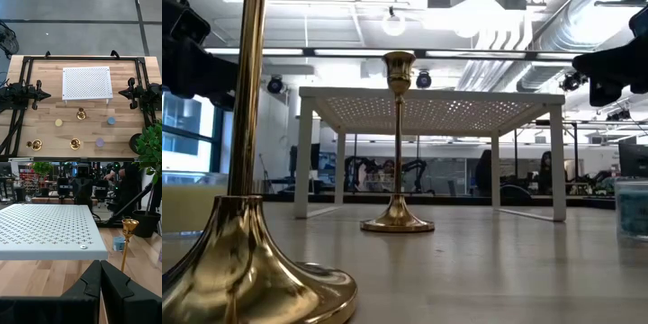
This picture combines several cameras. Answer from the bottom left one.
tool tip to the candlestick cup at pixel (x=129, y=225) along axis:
0.181 metres
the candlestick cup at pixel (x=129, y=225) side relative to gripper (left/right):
right
